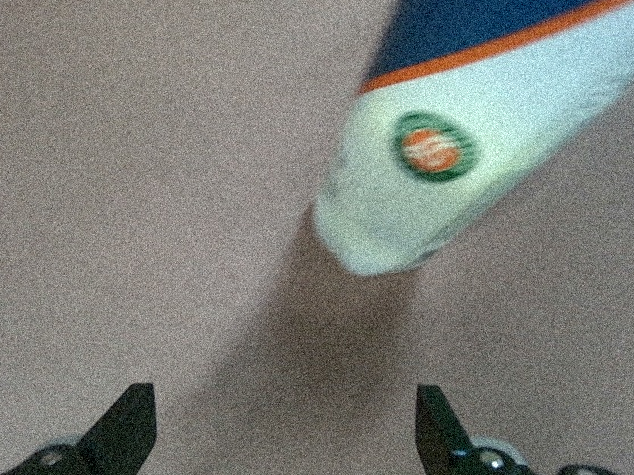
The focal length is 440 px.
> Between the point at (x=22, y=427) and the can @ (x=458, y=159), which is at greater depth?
The point at (x=22, y=427).
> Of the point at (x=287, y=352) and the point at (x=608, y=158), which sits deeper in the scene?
The point at (x=608, y=158).
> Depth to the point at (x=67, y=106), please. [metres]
0.252m.
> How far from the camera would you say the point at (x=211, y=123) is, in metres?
0.268m.
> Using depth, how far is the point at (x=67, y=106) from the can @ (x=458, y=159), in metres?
0.225m.
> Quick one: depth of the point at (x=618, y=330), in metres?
0.268m.
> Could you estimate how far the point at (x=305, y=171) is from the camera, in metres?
0.267m.
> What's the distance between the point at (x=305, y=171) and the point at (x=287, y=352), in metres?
0.108m.
